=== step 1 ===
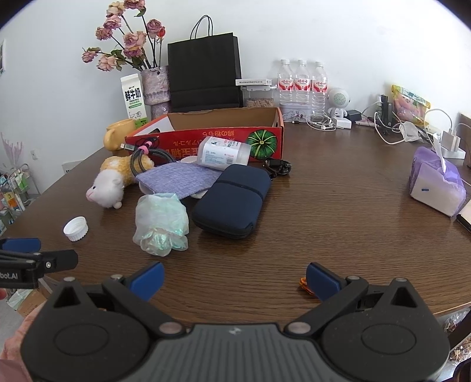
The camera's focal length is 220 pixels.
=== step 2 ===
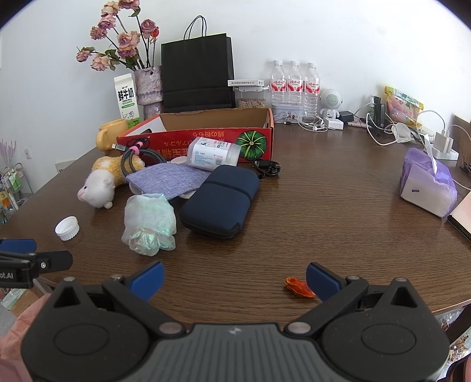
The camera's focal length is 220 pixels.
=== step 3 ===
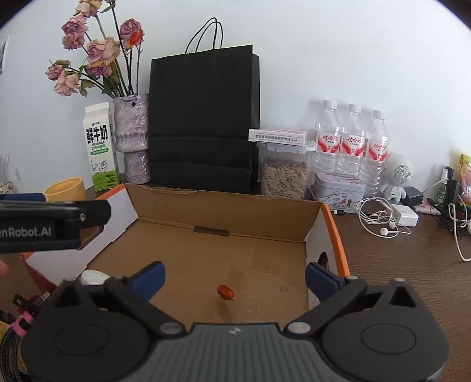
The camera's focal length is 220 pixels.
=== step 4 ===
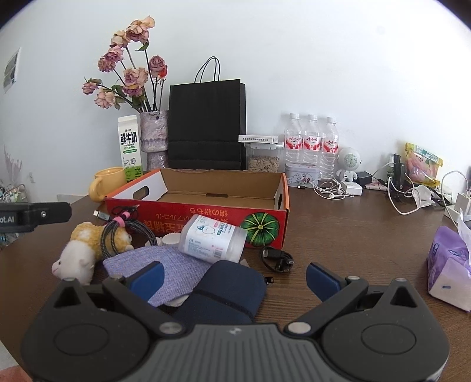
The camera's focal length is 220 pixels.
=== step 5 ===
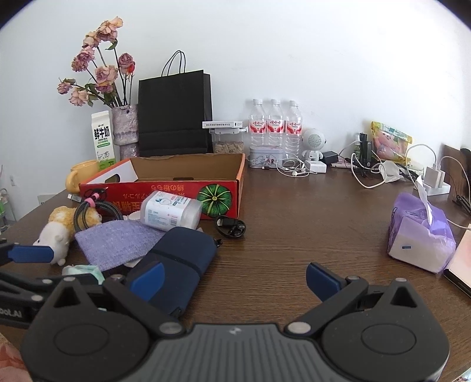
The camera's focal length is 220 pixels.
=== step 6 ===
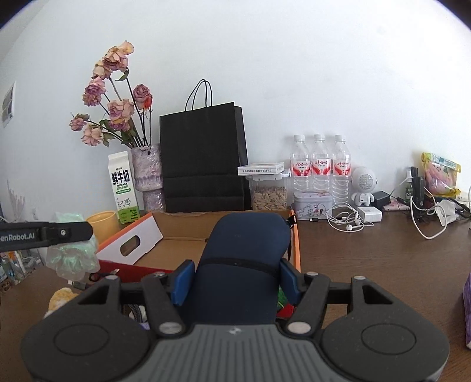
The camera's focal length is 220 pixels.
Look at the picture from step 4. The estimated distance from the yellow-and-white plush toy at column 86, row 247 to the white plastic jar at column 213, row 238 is 0.19 m.
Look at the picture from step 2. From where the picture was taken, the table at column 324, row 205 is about 0.29 m away.
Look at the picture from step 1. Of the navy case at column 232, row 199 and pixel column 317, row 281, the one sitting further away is the navy case at column 232, row 199.
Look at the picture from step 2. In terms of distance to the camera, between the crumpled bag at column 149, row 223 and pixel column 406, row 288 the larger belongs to the crumpled bag at column 149, row 223.
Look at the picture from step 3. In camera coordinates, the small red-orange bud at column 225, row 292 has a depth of 0.21 m.
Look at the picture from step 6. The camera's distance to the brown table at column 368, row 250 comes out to 0.37 m.
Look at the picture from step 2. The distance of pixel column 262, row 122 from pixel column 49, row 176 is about 1.53 m.
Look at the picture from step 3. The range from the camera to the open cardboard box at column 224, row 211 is 0.32 m.
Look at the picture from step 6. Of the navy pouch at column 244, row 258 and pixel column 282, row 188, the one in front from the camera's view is the navy pouch at column 244, row 258.
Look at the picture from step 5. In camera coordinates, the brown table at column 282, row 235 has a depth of 0.33 m.
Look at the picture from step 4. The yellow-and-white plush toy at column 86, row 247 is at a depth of 0.25 m.
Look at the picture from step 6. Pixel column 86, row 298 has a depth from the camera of 0.07 m.
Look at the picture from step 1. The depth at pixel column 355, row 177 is 0.35 m.
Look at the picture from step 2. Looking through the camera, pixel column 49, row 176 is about 1.14 m away.
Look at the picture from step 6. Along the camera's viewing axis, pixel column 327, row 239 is 0.44 m out.
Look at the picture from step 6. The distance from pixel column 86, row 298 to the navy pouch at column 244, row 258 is 0.09 m.
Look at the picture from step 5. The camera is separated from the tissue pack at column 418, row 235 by 0.22 m.
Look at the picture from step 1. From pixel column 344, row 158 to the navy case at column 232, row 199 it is 0.30 m.
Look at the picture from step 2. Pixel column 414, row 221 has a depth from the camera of 0.25 m.
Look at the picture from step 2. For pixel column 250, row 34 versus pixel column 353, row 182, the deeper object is pixel column 250, row 34.
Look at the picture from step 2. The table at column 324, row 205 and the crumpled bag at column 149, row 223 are 0.23 m apart.
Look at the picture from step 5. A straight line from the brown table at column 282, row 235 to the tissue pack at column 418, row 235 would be 0.20 m long.
